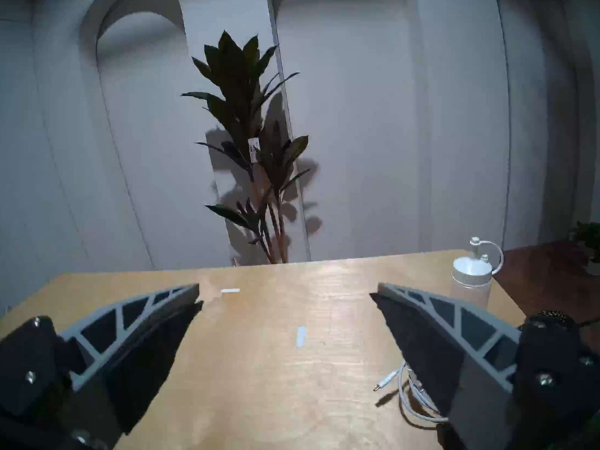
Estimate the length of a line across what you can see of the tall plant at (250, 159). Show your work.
Actual span ≈ 114.4 cm
Endpoints: (233, 40), (265, 255)
Apparent span = √((265 - 233)² + (255 - 40)²) = 217 px
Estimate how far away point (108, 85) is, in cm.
166.8
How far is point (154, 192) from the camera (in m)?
1.890
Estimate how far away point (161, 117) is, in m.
1.708
